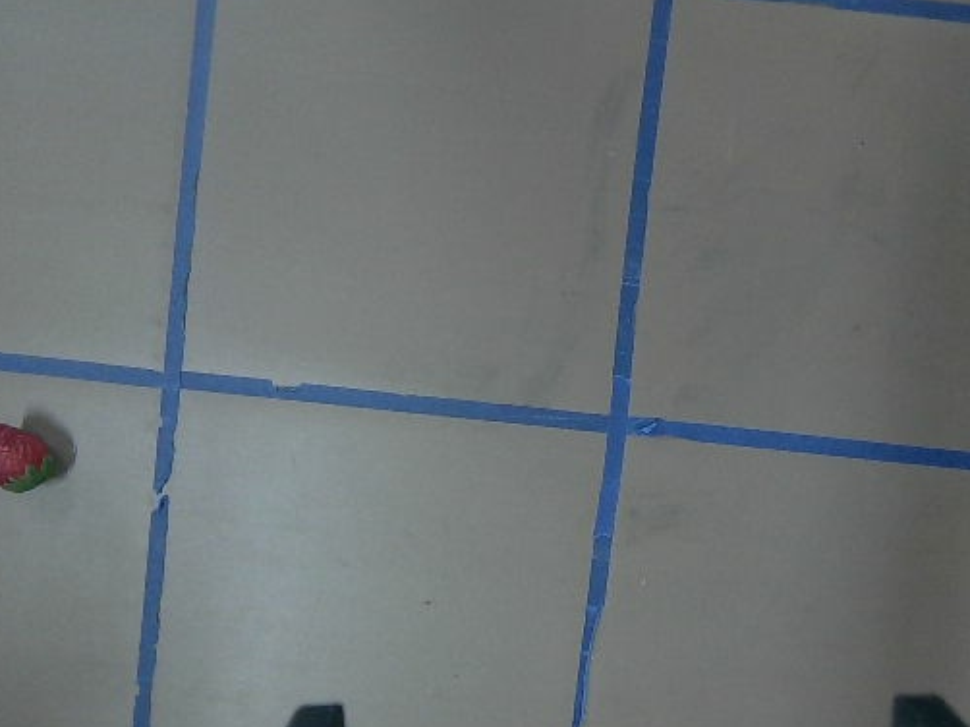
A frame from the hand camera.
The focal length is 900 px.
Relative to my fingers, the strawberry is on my left.
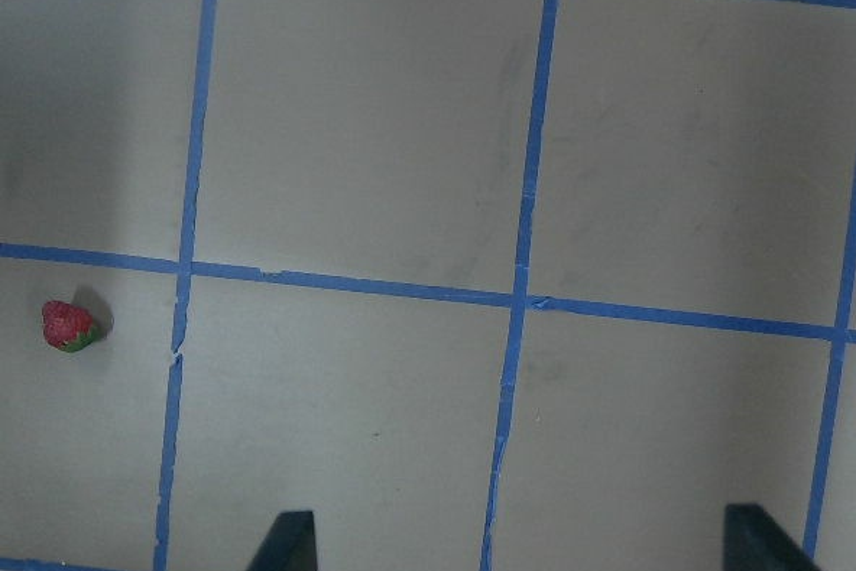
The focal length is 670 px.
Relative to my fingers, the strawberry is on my left.
